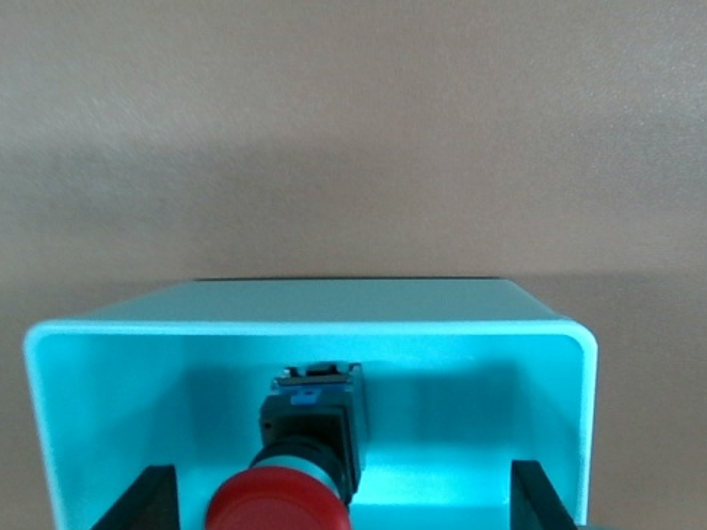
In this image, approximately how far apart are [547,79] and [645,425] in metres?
0.13

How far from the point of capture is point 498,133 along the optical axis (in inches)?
7.43

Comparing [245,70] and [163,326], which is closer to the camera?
[163,326]

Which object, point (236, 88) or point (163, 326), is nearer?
point (163, 326)

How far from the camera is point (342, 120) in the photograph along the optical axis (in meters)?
0.19

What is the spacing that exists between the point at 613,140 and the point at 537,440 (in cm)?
10.3

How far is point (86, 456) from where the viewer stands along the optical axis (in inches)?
6.56

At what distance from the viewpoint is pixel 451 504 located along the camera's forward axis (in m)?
0.22

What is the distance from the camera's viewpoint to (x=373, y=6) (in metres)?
0.18

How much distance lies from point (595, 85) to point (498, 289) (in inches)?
2.95

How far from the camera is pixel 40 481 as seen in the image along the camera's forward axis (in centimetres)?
24.1

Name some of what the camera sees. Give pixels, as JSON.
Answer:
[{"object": "cyan bin", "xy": [553, 344]}]

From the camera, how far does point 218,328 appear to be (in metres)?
0.14

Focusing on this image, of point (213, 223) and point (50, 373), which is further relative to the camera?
point (213, 223)

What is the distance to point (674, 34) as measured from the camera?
0.575 feet

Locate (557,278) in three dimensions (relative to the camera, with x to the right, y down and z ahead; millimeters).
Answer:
(73, 5, 197)

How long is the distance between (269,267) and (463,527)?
0.12 m

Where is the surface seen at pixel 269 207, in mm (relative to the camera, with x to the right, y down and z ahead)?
(-30, -21, 203)
